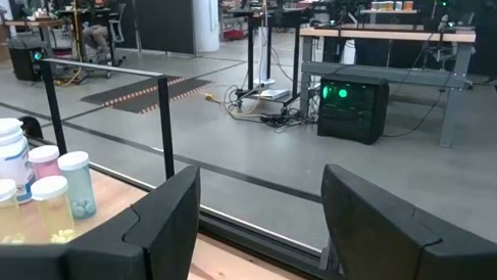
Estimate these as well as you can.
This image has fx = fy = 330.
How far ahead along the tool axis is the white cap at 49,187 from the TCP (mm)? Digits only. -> 134
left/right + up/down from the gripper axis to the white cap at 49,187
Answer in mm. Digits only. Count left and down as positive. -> (156, 86)
